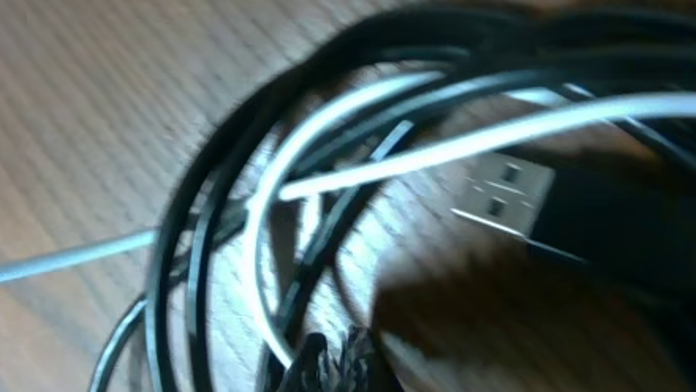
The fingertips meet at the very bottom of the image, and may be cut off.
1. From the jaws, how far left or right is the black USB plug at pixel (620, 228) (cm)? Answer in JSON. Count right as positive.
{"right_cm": 4.3}
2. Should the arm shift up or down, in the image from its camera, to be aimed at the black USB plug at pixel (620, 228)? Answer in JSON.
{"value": "up"}
